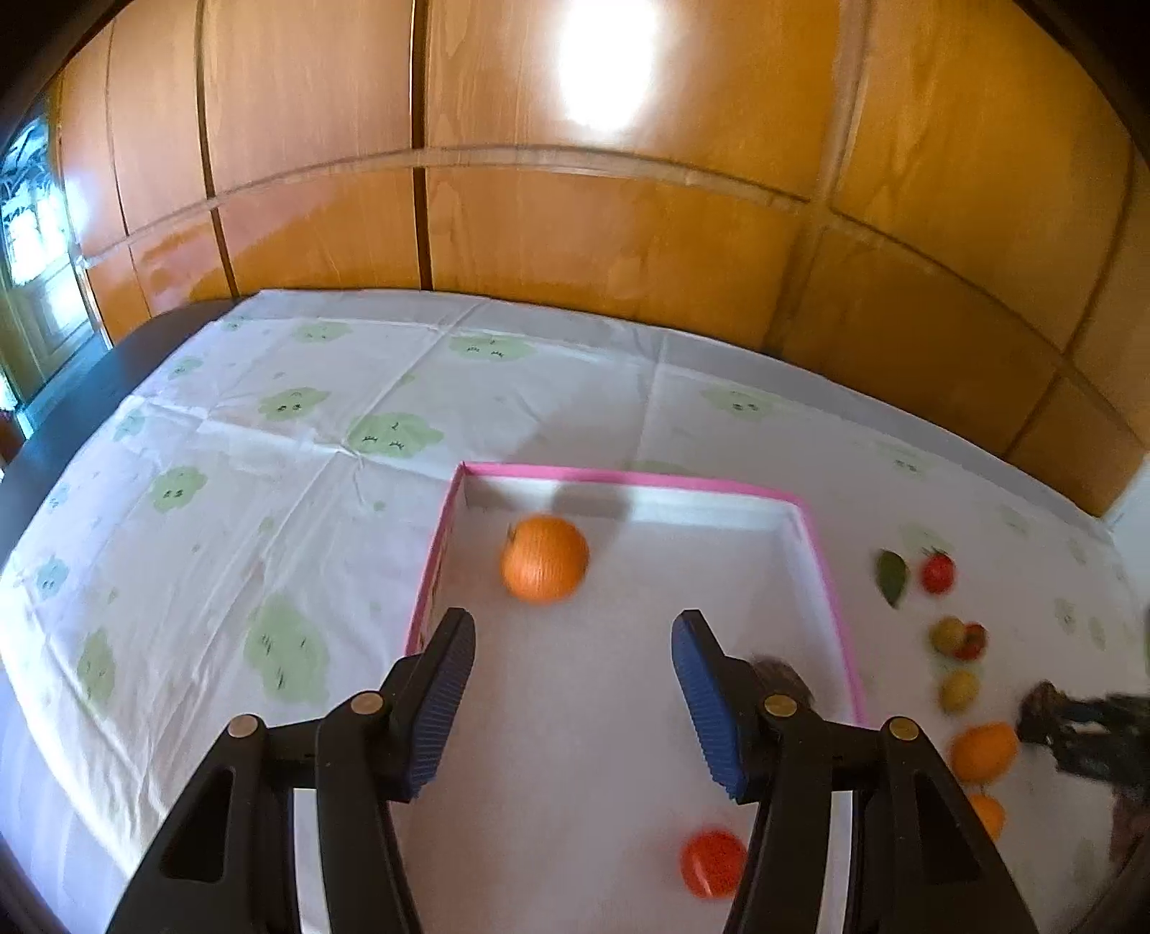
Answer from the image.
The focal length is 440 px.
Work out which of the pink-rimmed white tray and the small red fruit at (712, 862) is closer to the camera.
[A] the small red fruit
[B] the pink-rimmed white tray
A
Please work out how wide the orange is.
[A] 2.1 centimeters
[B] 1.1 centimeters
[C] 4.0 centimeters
C
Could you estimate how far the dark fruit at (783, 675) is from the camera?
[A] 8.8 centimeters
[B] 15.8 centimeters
B
